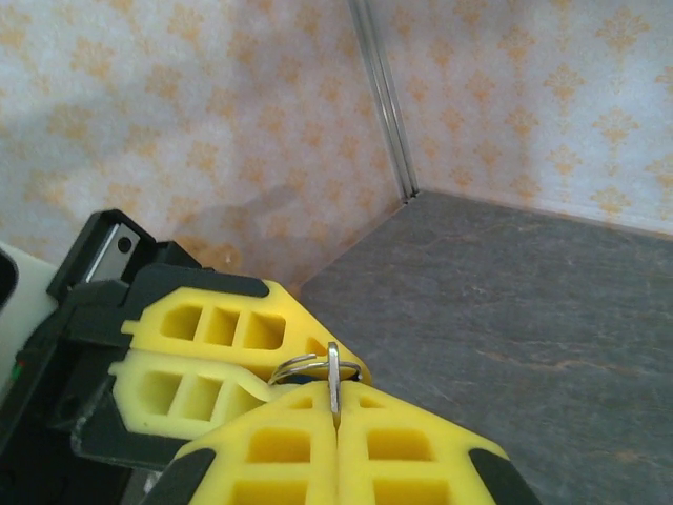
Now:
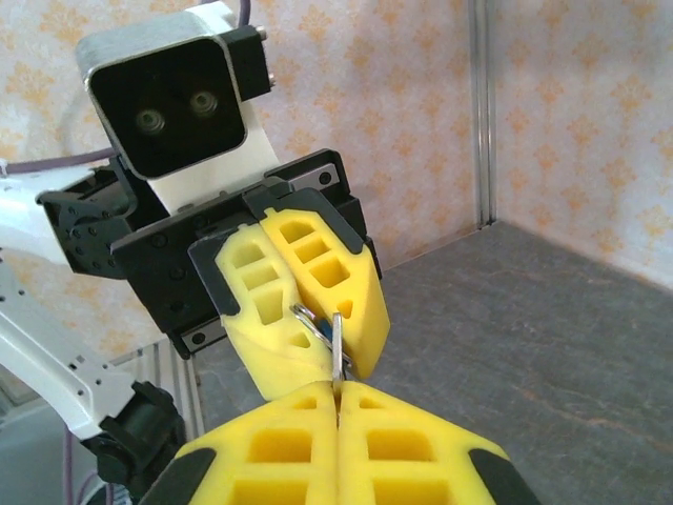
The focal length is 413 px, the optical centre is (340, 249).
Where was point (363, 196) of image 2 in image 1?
[281, 198]
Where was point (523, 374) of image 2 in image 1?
[484, 337]
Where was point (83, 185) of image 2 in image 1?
moved
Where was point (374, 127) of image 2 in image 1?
[277, 124]
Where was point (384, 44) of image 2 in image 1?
[266, 34]
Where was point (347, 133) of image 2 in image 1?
[250, 135]
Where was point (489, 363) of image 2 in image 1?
[450, 335]
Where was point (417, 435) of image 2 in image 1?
on the gripper
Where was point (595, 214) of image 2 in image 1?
[509, 164]
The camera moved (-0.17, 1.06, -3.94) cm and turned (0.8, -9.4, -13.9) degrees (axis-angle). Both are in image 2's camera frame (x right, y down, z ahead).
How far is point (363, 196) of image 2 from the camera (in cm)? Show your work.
Match in image 1: (281, 198)
Lens distortion: small
Corrected for the turn = (281, 198) rotated by (-0.8, 9.4, 13.9) degrees = (362, 200)
Parallax in y = 200 - 196 = 4 px, too small to triangulate
Depth ≈ 84.1 cm
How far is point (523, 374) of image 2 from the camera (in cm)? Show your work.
Match in image 1: (484, 337)
Lens distortion: small
Corrected for the turn = (484, 337) rotated by (-0.8, 9.4, 13.9) degrees = (536, 392)
Parallax in y = 392 - 374 = 18 px
Pixels from centre = 392 - 249 = 143 px
Depth = (focal length · move down - pixels from centre · move ahead) / parallax = (413 · 1.06 - 143 · (-3.94)) / 18 = (437.78 - (-563.42)) / 18 = 1001.2 / 18 = 55.6 cm
